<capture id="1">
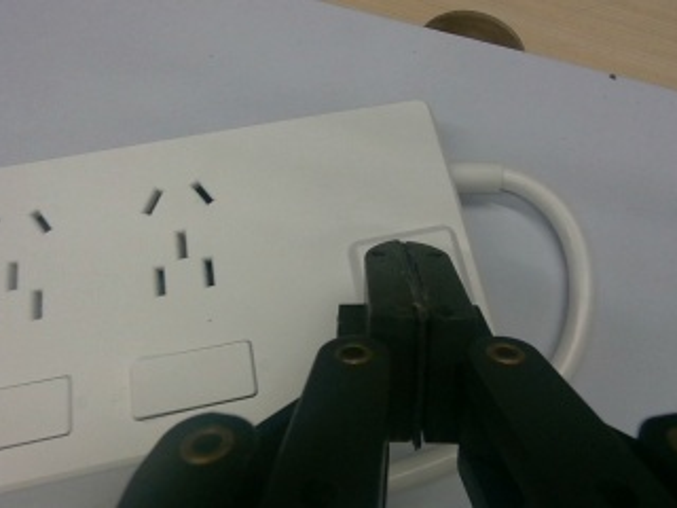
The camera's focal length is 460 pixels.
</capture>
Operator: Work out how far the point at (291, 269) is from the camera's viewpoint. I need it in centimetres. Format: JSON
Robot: {"value_cm": 12.5}
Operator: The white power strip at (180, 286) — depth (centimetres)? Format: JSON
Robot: {"value_cm": 12.4}
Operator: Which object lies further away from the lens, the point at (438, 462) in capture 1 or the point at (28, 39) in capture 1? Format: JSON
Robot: {"value": "point at (28, 39) in capture 1"}
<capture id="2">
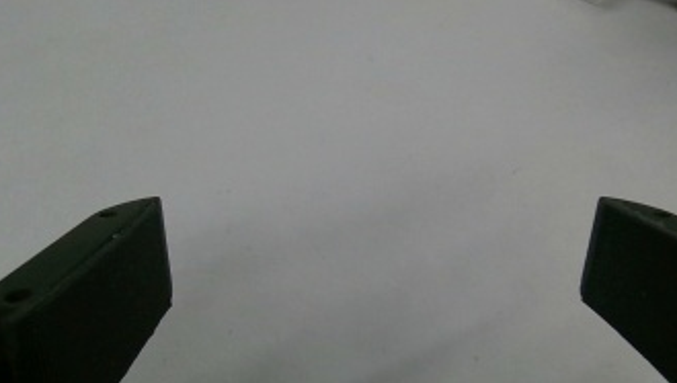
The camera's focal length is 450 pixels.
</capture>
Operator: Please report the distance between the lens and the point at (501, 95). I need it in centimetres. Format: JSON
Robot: {"value_cm": 19.4}
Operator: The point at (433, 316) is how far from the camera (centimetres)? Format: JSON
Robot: {"value_cm": 13.5}
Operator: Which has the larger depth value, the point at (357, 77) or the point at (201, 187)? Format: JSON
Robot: {"value": "point at (357, 77)"}
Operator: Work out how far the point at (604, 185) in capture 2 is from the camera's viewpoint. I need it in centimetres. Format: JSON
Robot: {"value_cm": 17.1}
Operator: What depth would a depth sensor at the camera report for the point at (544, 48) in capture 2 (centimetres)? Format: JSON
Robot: {"value_cm": 21.7}
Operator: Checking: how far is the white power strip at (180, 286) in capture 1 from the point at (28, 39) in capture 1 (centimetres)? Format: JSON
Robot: {"value_cm": 13.5}
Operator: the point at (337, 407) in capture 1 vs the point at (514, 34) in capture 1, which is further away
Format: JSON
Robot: {"value": "point at (514, 34) in capture 1"}
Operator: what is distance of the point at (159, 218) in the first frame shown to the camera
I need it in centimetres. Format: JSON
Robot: {"value_cm": 13.1}
